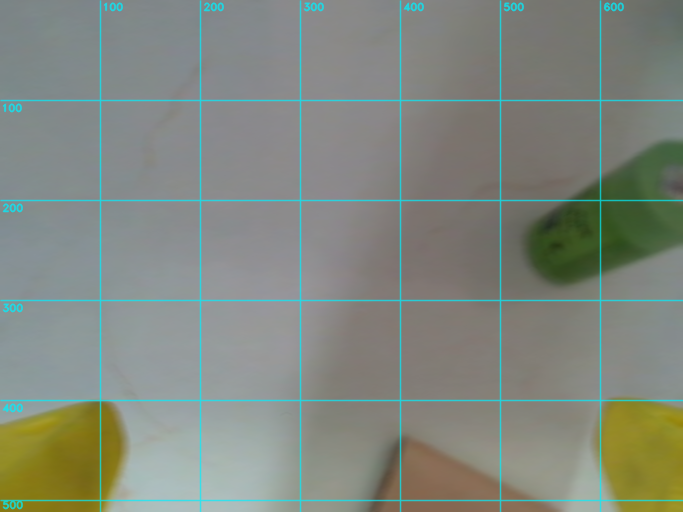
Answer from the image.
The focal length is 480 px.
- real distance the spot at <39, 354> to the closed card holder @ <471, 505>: 0.242 meters.
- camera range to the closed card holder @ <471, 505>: 0.244 meters.
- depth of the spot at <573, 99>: 0.353 meters.
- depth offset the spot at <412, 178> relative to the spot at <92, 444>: 0.229 meters.
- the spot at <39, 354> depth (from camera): 0.256 meters.
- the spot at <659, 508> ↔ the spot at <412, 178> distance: 0.257 meters.
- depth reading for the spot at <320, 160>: 0.310 meters.
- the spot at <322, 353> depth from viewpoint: 0.276 meters.
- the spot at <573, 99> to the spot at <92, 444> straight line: 0.379 meters.
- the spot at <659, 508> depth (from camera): 0.076 meters.
